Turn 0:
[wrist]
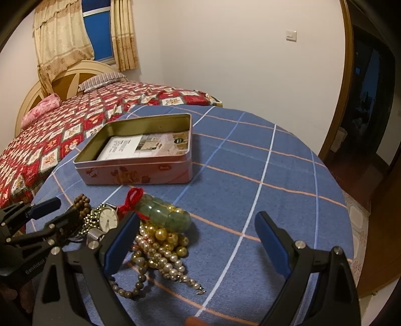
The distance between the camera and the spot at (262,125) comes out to 33.4 centimetres.
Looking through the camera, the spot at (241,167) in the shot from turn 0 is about 23.5 centimetres away.
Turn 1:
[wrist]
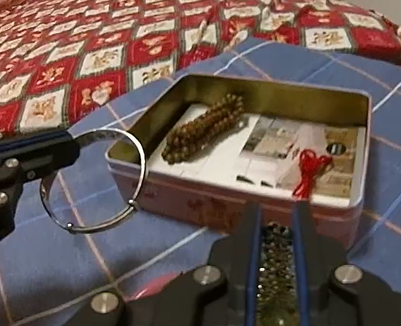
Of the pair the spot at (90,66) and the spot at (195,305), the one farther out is the spot at (90,66).
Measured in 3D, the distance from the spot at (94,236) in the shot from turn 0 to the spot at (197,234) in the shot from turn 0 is 11.0 centimetres.
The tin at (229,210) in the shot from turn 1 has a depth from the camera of 22.6 centimetres.
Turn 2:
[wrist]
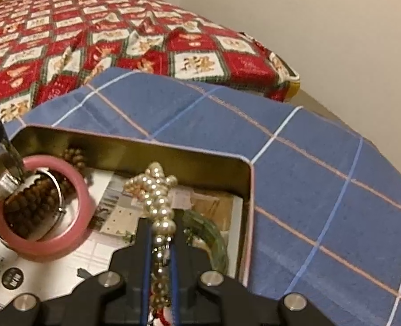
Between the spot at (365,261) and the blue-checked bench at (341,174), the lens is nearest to the spot at (365,261).
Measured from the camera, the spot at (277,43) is 143.1 centimetres away.
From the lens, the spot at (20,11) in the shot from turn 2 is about 82.3 centimetres away.
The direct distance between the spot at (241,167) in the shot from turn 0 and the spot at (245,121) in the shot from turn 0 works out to 17.1 centimetres.
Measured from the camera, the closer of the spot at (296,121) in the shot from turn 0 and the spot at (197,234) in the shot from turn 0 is the spot at (197,234) in the shot from turn 0.
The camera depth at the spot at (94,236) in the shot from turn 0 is 12.0 centimetres.
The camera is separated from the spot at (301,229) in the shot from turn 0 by 14.2 centimetres.
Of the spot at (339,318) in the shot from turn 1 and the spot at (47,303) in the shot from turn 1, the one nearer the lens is the spot at (339,318) in the shot from turn 1.
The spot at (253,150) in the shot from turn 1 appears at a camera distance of 30.7 centimetres.
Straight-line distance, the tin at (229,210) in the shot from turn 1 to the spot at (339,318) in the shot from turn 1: 16.4 centimetres.
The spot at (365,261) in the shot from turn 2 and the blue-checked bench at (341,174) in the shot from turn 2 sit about 9.4 centimetres from each other.
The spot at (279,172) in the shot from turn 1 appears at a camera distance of 27.9 centimetres.
